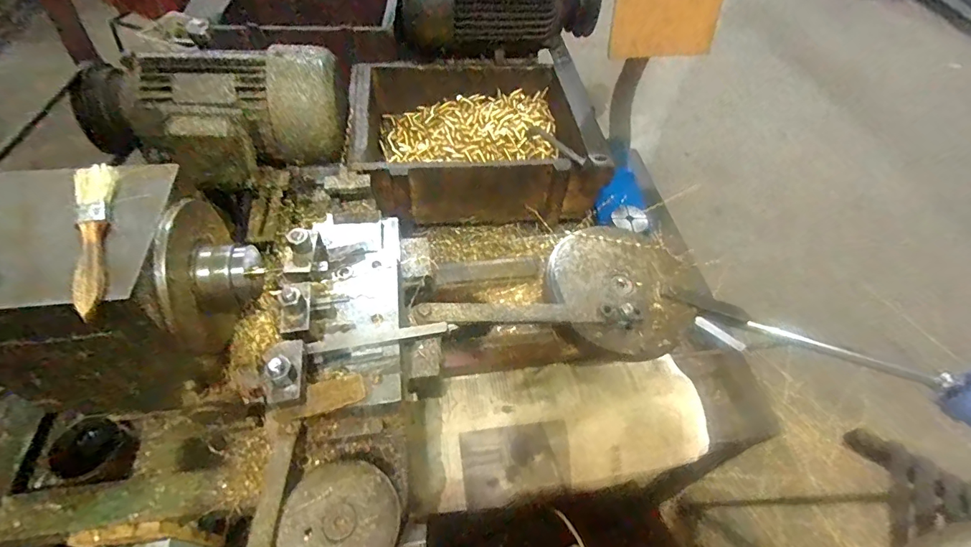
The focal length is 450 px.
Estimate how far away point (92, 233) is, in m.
0.365
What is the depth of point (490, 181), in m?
0.770
